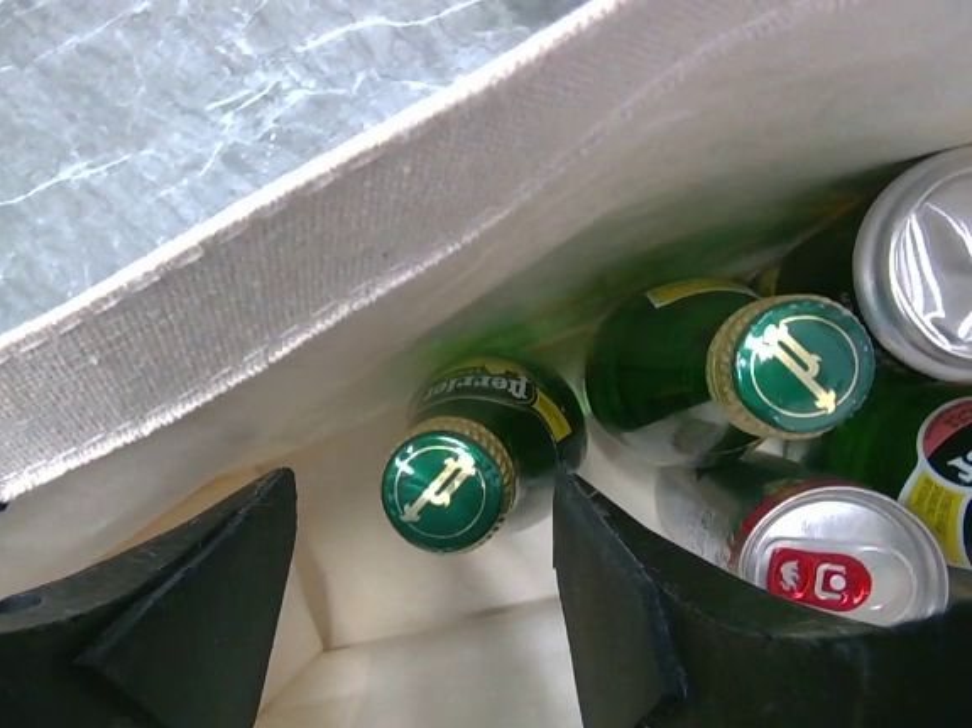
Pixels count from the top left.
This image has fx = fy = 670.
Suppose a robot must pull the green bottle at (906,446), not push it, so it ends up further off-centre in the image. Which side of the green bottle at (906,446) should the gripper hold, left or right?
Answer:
right
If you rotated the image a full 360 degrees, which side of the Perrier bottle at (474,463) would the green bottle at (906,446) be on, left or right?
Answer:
right
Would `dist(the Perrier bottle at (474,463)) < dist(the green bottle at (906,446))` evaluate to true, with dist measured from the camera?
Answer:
yes
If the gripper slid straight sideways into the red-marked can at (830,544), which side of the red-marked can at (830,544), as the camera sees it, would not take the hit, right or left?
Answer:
right
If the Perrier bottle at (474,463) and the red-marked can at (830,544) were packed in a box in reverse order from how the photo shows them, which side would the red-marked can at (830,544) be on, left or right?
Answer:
left
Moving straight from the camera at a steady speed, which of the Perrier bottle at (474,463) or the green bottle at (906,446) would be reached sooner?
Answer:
the Perrier bottle
